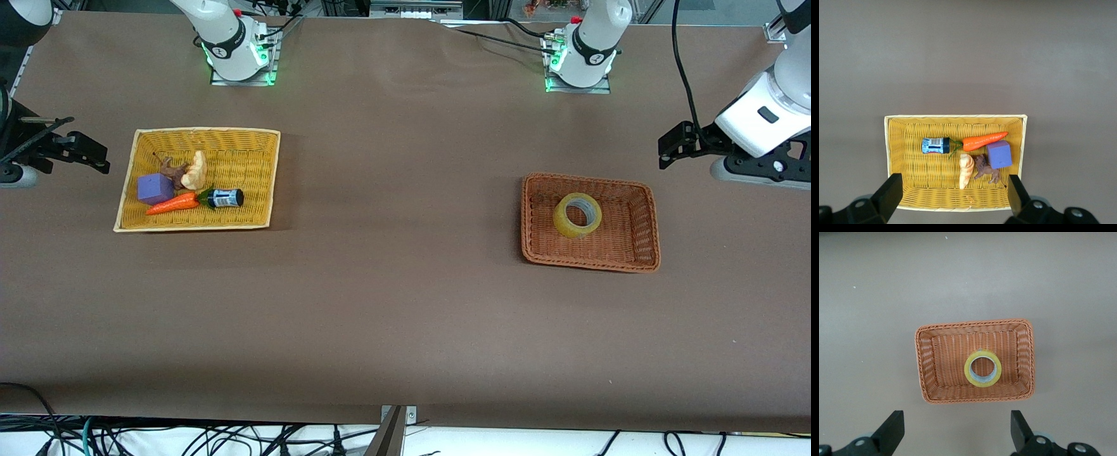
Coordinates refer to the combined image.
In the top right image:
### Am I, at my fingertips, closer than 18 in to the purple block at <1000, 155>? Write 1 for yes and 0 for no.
1

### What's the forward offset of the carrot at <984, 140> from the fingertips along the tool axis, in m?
0.366 m

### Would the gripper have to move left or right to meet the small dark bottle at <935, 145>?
left

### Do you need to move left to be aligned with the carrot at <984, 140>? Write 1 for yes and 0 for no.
0

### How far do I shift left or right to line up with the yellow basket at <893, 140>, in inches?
left: 8.0 in

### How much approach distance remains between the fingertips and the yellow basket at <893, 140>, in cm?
34.8 cm

